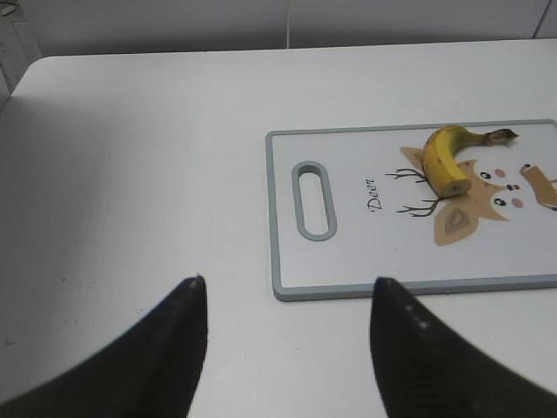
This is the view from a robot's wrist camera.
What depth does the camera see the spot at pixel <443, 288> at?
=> The spot at pixel <443, 288> sits about 387 mm away.
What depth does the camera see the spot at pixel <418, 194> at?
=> The spot at pixel <418, 194> sits about 460 mm away.
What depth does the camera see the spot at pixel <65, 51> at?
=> The spot at pixel <65, 51> sits about 686 mm away.
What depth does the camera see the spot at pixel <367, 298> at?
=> The spot at pixel <367, 298> sits about 385 mm away.
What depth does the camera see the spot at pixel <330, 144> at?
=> The spot at pixel <330, 144> sits about 516 mm away.
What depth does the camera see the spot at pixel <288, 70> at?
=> The spot at pixel <288, 70> sits about 631 mm away.
